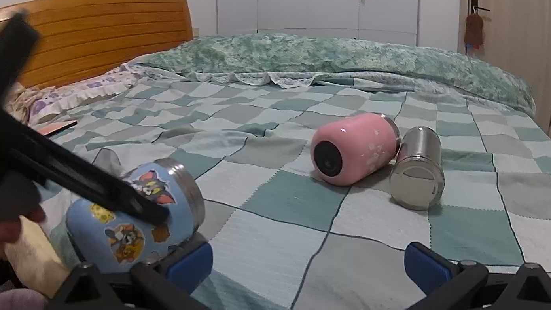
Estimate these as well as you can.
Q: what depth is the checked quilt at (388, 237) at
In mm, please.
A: approx. 272 millimeters
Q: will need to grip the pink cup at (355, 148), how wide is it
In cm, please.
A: approx. 8.1 centimeters
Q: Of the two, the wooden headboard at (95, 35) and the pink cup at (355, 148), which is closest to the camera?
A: the pink cup
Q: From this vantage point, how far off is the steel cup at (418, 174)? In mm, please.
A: approx. 304 millimeters
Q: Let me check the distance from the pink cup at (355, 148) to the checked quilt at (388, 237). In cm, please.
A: approx. 11.7 centimeters
